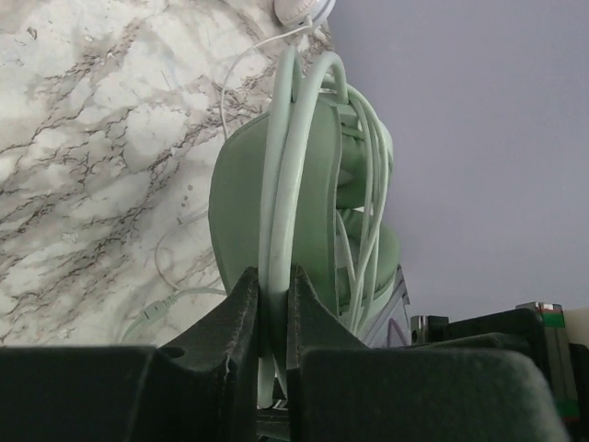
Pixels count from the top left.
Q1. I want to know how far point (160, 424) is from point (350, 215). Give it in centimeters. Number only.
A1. 15.6

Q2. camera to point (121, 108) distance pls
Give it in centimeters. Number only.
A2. 33.1

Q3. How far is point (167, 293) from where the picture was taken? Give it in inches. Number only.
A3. 14.0

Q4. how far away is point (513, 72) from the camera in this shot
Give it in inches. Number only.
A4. 21.7

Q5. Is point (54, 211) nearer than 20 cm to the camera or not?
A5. Nope.

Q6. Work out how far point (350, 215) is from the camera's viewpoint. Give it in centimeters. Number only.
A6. 18.7

